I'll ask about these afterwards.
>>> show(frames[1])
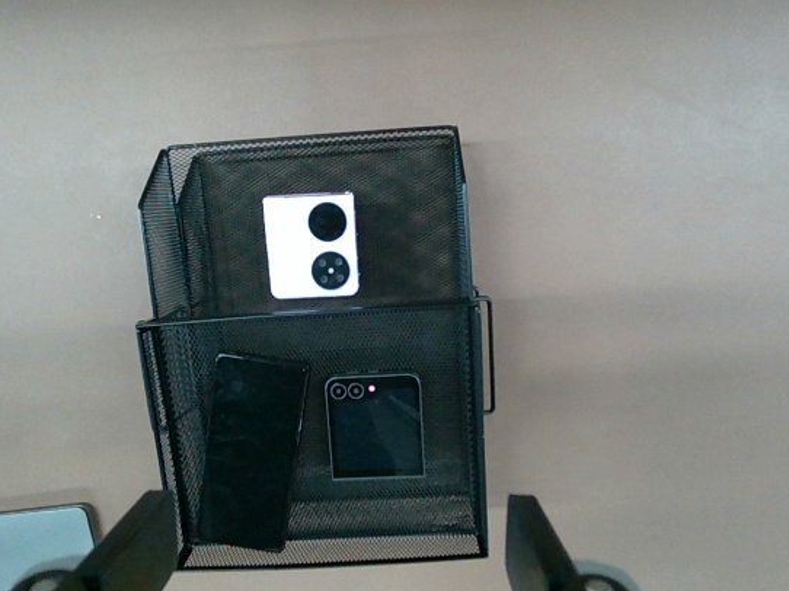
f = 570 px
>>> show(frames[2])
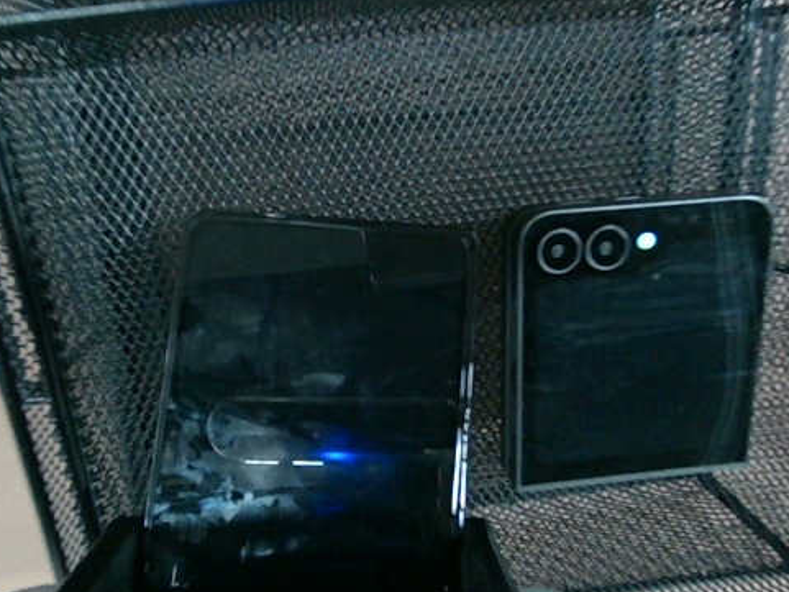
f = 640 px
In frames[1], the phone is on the left.
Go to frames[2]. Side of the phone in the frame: right.
